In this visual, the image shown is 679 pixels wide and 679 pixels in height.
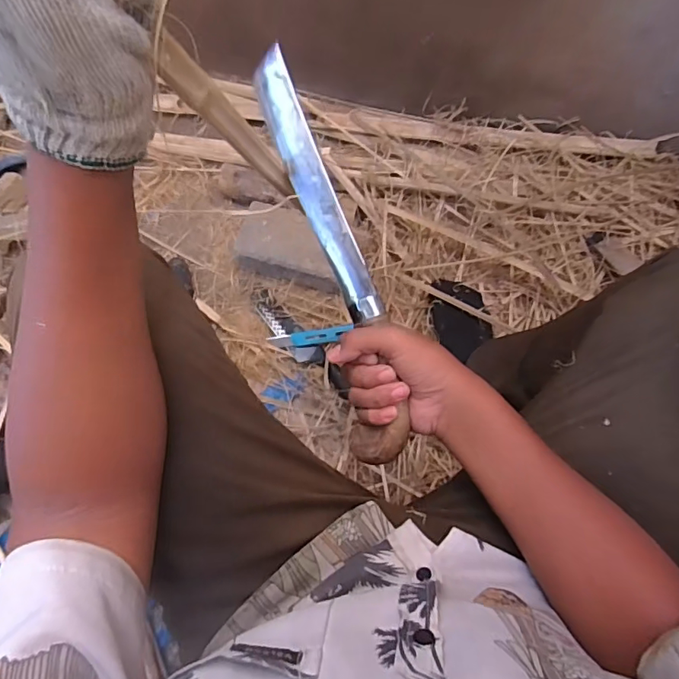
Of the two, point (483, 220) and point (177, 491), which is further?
point (483, 220)

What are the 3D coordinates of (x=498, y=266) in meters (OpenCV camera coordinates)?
(0.270, -0.125, 0.848)

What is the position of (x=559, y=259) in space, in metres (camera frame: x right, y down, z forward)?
(0.366, -0.134, 0.832)

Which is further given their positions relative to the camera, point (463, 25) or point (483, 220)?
point (483, 220)

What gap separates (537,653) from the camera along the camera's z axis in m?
0.254

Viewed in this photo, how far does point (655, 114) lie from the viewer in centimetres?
80.2

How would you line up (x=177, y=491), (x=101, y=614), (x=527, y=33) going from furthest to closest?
(x=527, y=33)
(x=177, y=491)
(x=101, y=614)

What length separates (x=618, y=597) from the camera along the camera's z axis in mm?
327

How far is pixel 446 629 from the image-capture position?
27.3 cm

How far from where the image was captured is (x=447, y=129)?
0.889m

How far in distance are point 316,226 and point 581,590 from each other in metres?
0.355

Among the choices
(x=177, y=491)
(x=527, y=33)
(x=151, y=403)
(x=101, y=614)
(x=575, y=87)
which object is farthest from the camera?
(x=575, y=87)

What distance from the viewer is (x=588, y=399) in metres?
0.408

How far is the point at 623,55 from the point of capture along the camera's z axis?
0.722m

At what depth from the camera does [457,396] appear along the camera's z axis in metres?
0.389

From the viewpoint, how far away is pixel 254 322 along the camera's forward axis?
2.678 feet

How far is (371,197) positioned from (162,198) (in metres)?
0.372

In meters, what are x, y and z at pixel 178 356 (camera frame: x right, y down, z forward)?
(-0.115, 0.012, 0.357)

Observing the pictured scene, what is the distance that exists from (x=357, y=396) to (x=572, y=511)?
18.0cm

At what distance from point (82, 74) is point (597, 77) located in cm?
80.9

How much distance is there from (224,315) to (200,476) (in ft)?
1.561

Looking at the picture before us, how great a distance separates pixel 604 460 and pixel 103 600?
0.359 metres
